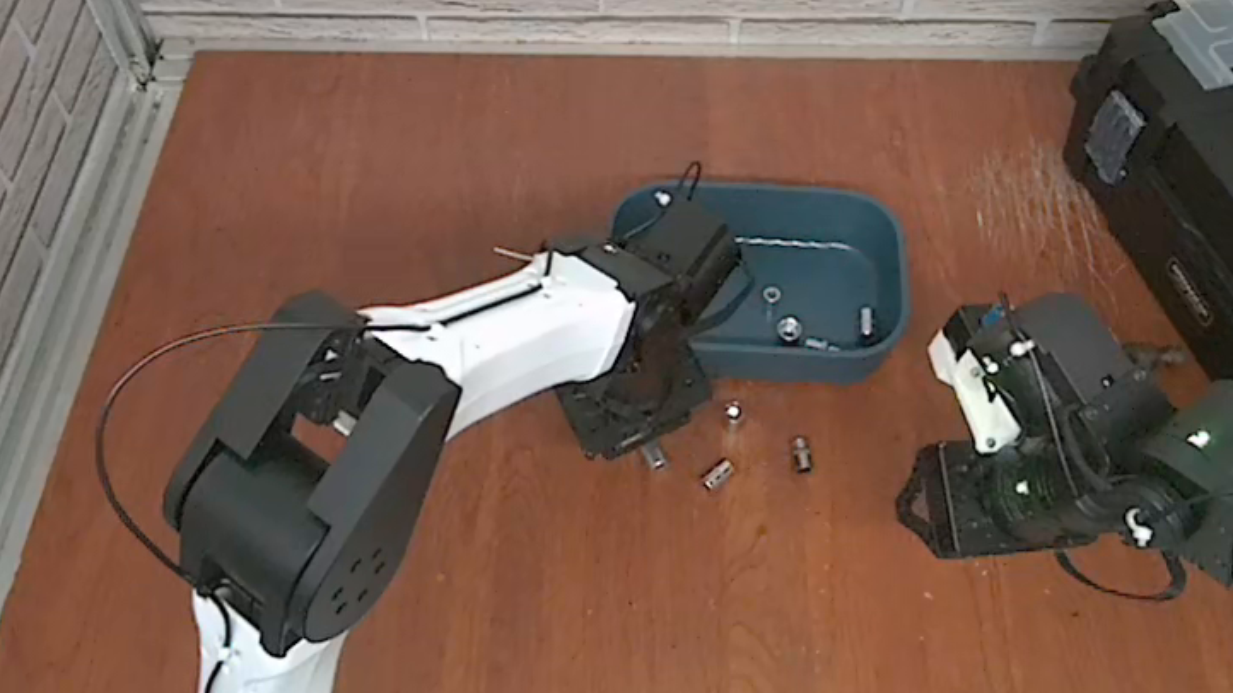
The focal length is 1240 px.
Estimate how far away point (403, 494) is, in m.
0.53
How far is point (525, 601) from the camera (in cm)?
89.0
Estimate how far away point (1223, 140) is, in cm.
94.6
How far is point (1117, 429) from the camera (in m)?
0.62
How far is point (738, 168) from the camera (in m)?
1.15
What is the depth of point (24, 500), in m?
0.95
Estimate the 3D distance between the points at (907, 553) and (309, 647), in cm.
51.0
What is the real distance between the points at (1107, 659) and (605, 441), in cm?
38.4
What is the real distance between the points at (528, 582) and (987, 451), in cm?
36.2
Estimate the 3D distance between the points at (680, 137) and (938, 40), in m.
0.30
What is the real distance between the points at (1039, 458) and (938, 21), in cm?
64.1
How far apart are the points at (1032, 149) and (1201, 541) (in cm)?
63.5
